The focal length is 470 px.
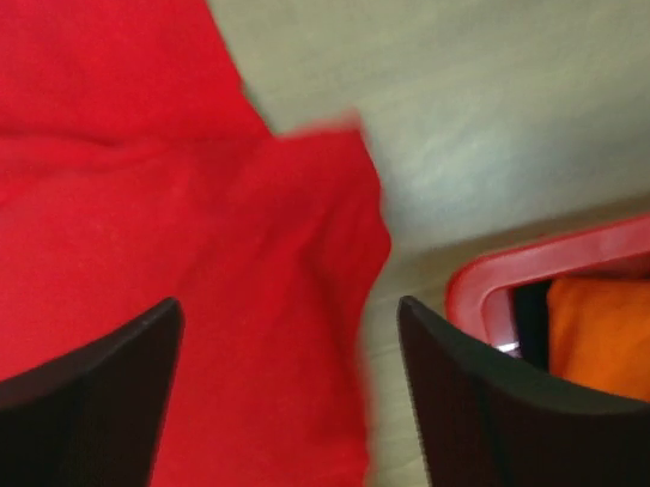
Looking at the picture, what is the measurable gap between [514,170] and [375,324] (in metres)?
0.115

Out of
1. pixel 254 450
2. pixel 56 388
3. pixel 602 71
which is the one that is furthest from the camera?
pixel 254 450

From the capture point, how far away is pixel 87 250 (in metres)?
0.290

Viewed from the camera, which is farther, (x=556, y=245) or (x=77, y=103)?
(x=77, y=103)

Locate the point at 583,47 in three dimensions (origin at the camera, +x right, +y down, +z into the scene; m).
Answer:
(0.136, -0.104, 0.252)

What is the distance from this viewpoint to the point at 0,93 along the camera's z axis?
11.38 inches

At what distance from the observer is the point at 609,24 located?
250mm

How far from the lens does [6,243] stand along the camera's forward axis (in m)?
0.296

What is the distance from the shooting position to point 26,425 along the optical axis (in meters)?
0.067

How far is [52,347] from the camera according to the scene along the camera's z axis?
296 millimetres

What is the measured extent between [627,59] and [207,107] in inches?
9.05

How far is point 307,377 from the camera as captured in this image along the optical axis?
0.276 meters

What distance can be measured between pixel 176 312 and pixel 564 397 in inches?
4.35

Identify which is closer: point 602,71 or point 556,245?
point 556,245

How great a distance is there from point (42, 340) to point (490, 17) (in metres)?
0.333

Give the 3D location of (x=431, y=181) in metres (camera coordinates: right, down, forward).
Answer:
(0.059, -0.035, 0.264)

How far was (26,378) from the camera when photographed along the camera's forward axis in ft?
0.275
